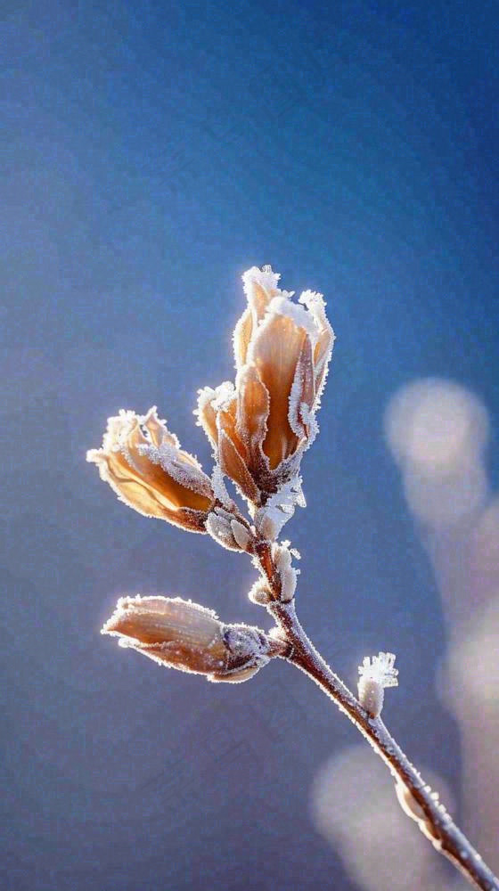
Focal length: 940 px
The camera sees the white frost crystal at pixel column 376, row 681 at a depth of 7.7 cm.
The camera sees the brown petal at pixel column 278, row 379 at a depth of 8.0 cm.
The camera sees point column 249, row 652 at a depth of 8.0 cm.
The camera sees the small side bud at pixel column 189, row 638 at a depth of 8.0 cm.
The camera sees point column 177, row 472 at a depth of 8.4 cm.
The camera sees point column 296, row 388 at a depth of 8.1 cm.
